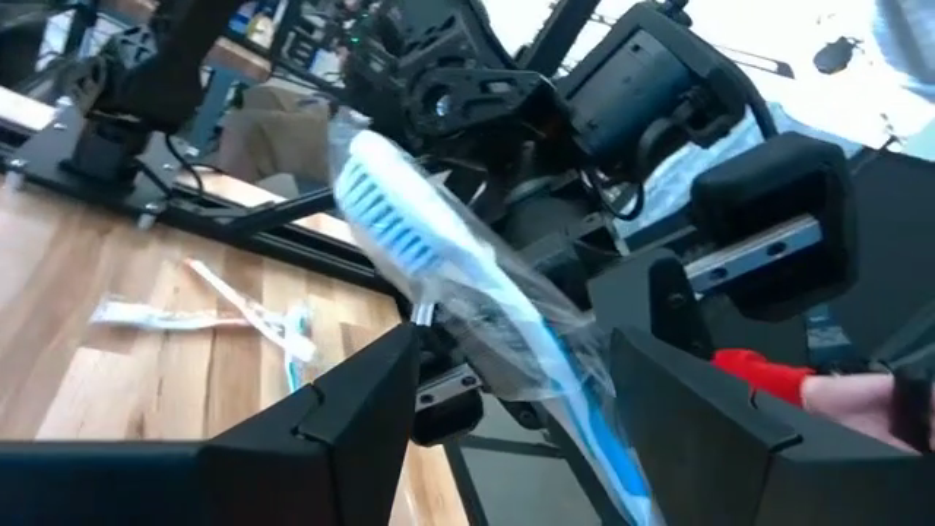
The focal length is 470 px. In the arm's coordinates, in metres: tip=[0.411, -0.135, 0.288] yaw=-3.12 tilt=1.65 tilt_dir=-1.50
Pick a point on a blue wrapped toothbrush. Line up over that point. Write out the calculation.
Blue wrapped toothbrush: pixel (468, 316)
Going straight down, the gripper lands at: (508, 357)
Gap right in the image ≈ -0.015 m
Gap up in the image ≈ -0.007 m, after correcting for the viewing angle (in raw pixels, the point is above the landing spot)
Image right, in the arm's axes = (cos(yaw), sin(yaw)) = (cos(-3.12), sin(-3.12)) = (-1.000, -0.022)
Image up, in the arm's axes = (-sin(yaw), cos(yaw)) = (0.022, -1.000)
Move = gap right * image right + gap up * image up = -0.015 * (-1.000, -0.022) + (-0.007) * (0.022, -1.000) = (0.015, 0.007) m
Target = tip + move = (0.411, -0.135) + (0.015, 0.007) = (0.426, -0.128) m
Distance to move = sqrt(0.015^2 + 0.007^2) = 0.017 m
Lined up to begin with (within 0.02 m)? 0.017 < 0.02, so yes
